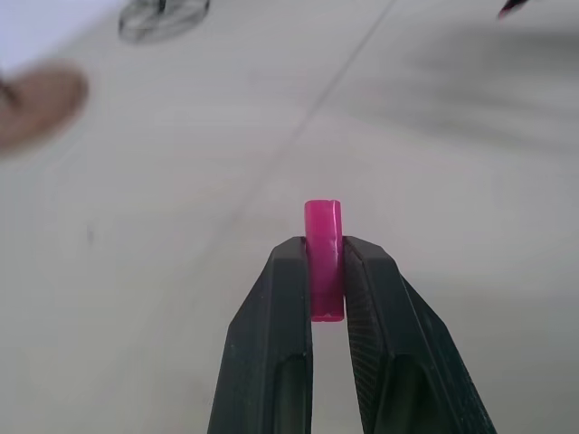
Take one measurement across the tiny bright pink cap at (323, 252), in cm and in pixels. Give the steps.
Real span ≈ 3.1 cm
Edge pixels: (322, 199), (326, 321)
Apparent span = √((326 - 322)² + (321 - 199)²) = 122 px
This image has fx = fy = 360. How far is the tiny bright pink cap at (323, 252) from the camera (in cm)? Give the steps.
Distance = focal length × real span / apparent span = 360 × 3.1 / 122 = 9.1 cm
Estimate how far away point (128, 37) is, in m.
0.464
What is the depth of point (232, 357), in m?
0.062
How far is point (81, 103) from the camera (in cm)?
38.1
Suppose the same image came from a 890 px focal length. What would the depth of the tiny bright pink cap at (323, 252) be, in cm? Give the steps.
Distance = focal length × real span / apparent span = 890 × 3.1 / 122 = 22.6 cm
